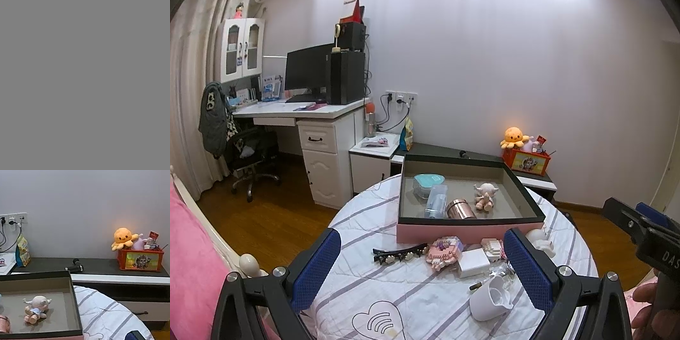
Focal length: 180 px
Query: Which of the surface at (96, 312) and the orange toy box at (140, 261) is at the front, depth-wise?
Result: The surface at (96, 312).
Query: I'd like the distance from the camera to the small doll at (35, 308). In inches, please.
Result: 15.2 inches.
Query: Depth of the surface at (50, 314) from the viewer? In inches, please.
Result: 16.1 inches.
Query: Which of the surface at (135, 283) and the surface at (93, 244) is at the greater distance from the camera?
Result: The surface at (93, 244).
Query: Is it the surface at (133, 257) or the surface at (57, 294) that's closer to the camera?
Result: The surface at (57, 294).
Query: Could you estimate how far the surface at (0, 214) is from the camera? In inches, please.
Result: 55.6 inches.
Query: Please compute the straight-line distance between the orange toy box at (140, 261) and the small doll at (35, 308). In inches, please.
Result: 41.5 inches.
